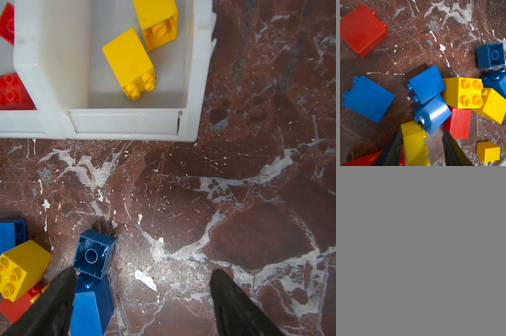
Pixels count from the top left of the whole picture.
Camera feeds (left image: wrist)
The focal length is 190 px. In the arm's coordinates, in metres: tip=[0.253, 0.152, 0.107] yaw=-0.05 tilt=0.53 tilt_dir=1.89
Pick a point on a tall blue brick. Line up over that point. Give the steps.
Tall blue brick: at (92, 308)
Going straight down, the gripper lands at: (159, 224)
Error right in the image ≈ -0.057 m
Error up in the image ≈ -0.066 m
Image right, in the arm's axes = (cos(yaw), sin(yaw)) = (cos(-0.05), sin(-0.05)) = (0.999, -0.050)
Image up, in the arm's axes = (-sin(yaw), cos(yaw)) = (0.050, 0.999)
Move = error right * image right + error up * image up = -0.057 * (0.999, -0.050) + (-0.066) * (0.050, 0.999) = (-0.060, -0.063) m
Goal = tip + move = (0.253, 0.152) + (-0.060, -0.063) = (0.193, 0.089) m
Length of the move = sqrt((-0.060)^2 + (-0.063)^2) = 0.087 m
Lined up already (within 0.02 m)? 0.087 >= 0.02, so no
